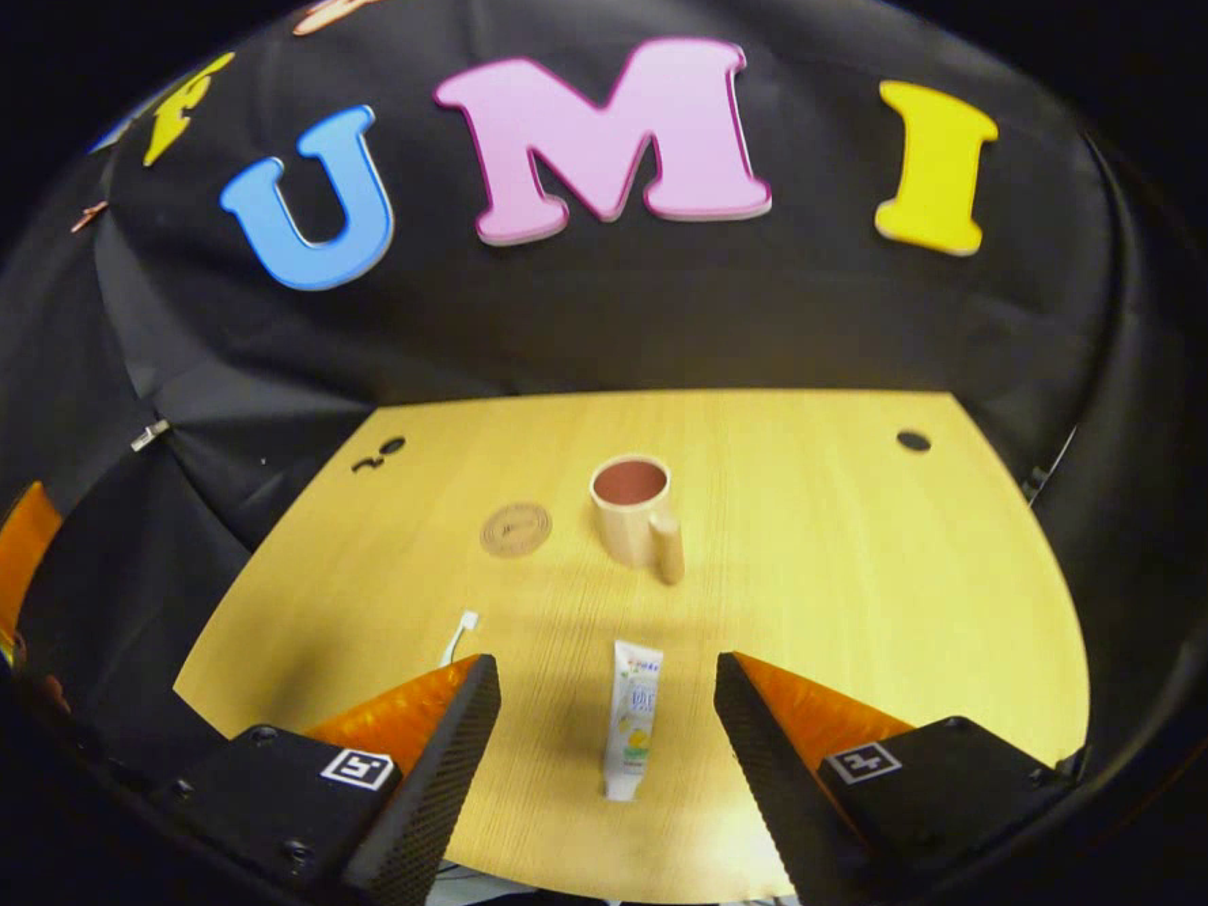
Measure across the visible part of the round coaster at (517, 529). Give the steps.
True span ≈ 8.9 cm
Edges: (481, 540), (549, 520)
Span in pixels = √((549 − 481)² + (540 − 520)²) = 71 px
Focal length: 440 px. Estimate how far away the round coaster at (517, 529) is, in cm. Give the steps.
Distance from the camera = focal length × true span ÷ span in pixels = 440 × 8.9 ÷ 71 = 55.2 cm
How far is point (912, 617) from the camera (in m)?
0.315
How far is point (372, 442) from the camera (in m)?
0.777
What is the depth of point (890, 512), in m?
0.419
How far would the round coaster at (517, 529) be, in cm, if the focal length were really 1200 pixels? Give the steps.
Distance from the camera = focal length × true span ÷ span in pixels = 1200 × 8.9 ÷ 71 = 150.4 cm
